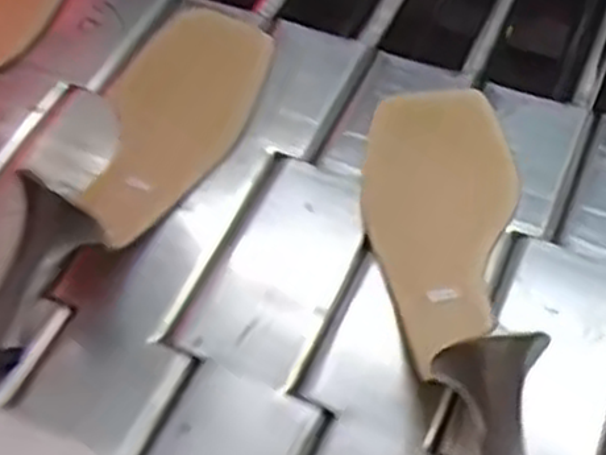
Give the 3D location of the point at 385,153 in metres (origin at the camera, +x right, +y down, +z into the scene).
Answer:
(0.041, -0.037, 0.485)

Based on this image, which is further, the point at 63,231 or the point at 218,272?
the point at 218,272

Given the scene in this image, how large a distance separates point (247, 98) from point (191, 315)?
139 mm

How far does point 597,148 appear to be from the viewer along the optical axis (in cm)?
51.3

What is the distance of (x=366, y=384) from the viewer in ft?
1.396

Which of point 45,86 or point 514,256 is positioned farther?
point 45,86

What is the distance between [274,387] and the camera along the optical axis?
421 mm

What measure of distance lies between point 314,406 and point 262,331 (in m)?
0.041

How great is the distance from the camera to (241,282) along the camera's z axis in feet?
1.475

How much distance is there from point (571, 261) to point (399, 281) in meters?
0.084

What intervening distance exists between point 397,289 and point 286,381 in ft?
0.231

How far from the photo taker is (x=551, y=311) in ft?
1.469

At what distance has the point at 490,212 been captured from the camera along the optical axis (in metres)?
0.468

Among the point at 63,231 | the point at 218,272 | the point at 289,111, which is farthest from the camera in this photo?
the point at 289,111

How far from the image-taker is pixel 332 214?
1.583 ft

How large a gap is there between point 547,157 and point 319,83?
12.8 centimetres

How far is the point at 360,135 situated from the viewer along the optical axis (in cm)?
52.1

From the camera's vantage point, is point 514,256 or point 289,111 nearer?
point 514,256

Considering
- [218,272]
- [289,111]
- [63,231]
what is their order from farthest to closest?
1. [289,111]
2. [218,272]
3. [63,231]

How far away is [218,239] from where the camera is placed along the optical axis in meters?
0.473

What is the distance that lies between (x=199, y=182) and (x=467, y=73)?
16.4cm

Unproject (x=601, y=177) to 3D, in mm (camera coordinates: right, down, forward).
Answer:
(151, -25, 496)

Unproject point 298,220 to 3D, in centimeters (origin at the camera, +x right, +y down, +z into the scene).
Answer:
(-0.2, -0.3, 47.7)
